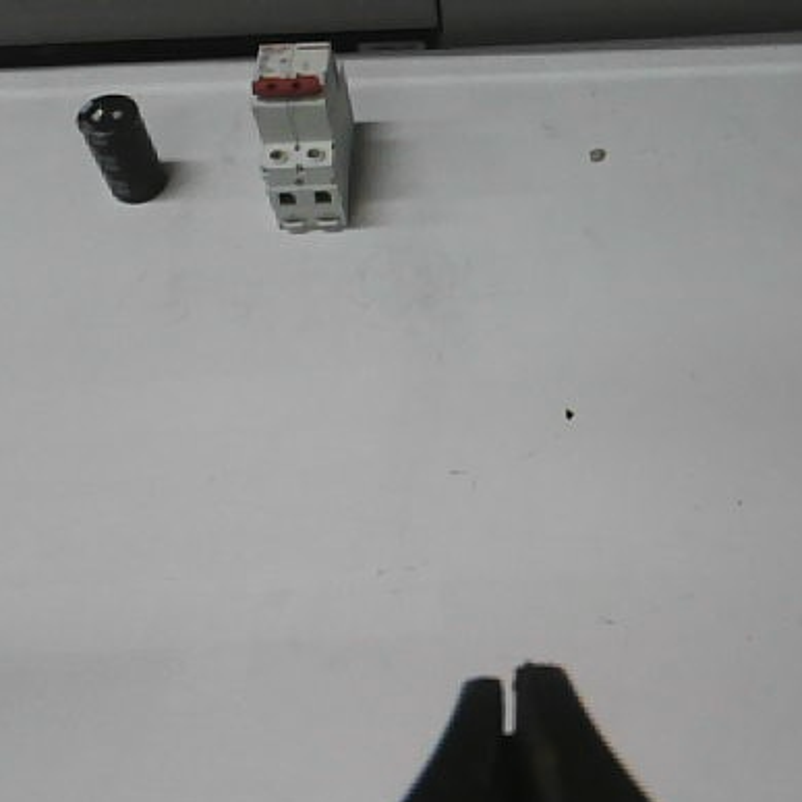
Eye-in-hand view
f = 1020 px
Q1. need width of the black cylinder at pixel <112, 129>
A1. Around 2.7 centimeters.

